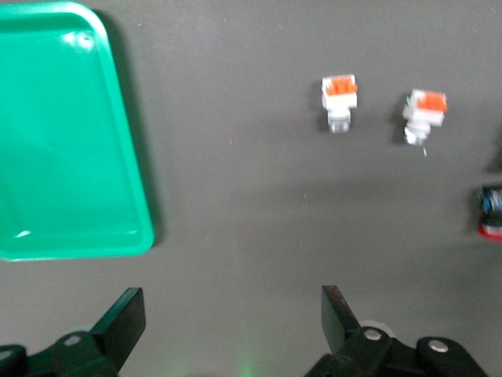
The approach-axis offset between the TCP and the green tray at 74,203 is 0.294 meters.
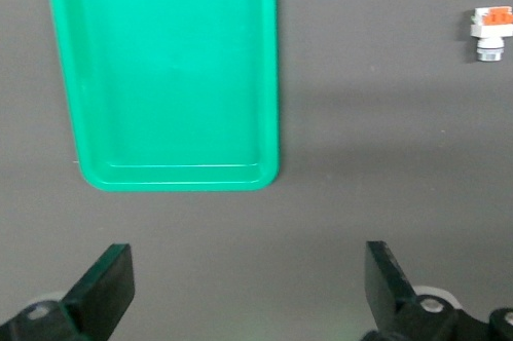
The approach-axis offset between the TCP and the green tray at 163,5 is 0.345 meters.
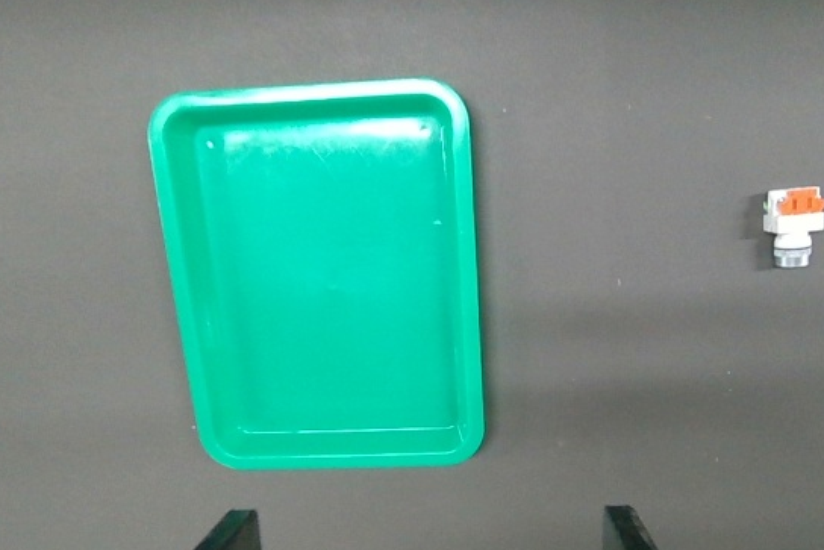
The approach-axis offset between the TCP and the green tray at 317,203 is 0.360 meters.
